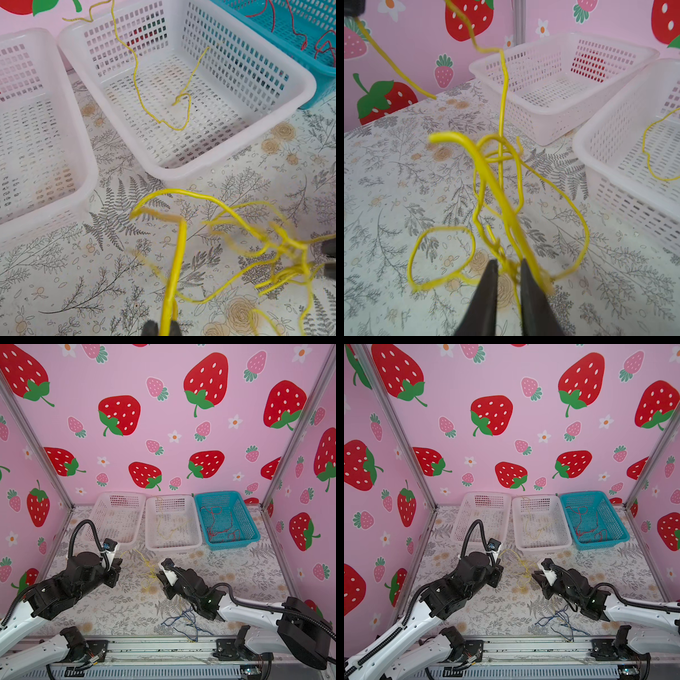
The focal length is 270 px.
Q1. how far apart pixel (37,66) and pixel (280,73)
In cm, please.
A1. about 41.6 centimetres

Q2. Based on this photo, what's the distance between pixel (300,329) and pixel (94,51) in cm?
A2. about 51.4 centimetres

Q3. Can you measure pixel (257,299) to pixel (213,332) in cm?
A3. about 6.6 centimetres

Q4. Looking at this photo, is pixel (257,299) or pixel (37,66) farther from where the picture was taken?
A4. pixel (37,66)

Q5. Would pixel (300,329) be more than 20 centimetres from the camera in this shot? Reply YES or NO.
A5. YES

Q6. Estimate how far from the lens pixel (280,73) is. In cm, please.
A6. about 40.4 centimetres

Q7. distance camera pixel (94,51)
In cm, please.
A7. about 50.3 centimetres

